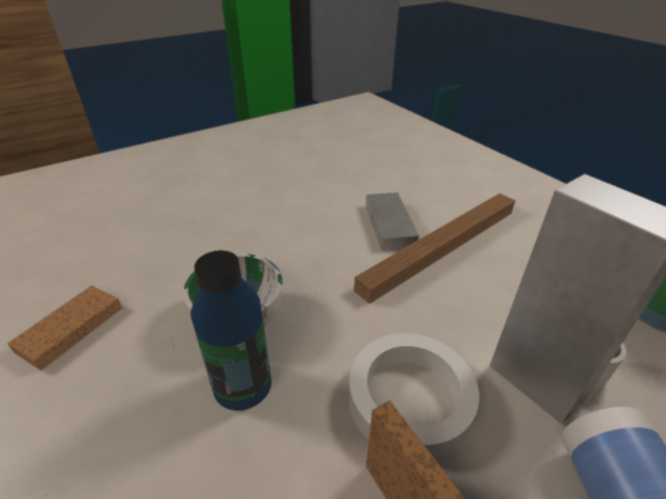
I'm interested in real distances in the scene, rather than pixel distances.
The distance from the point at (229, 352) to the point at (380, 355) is 134 mm.
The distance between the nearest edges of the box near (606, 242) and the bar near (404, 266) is 128 mm.
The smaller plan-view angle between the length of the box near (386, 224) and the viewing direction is 8°.
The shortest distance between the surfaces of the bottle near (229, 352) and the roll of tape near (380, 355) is 68 mm.
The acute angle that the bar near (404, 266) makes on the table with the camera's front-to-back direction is 50°.
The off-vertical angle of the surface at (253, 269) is 13°.
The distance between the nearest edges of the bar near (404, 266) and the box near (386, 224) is 6 mm.
